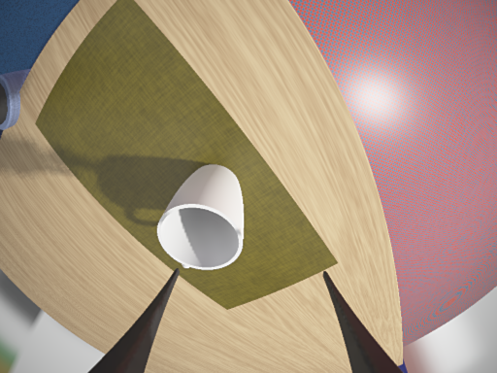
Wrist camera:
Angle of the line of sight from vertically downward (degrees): 28 deg
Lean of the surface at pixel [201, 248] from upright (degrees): 1 deg
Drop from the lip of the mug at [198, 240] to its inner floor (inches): 3.4 in
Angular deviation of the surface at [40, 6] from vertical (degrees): 0 deg
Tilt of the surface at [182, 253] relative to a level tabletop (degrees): 90 deg
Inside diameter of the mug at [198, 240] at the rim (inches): 2.7 in
